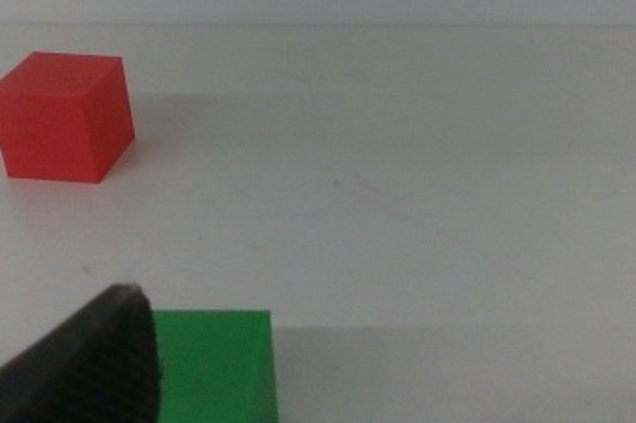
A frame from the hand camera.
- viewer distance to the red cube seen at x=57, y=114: 44.1 centimetres
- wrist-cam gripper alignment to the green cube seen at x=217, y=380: Left: 5.5 centimetres, then down: 9.8 centimetres
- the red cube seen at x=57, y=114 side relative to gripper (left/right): Left
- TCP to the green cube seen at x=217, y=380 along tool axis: 11.9 centimetres
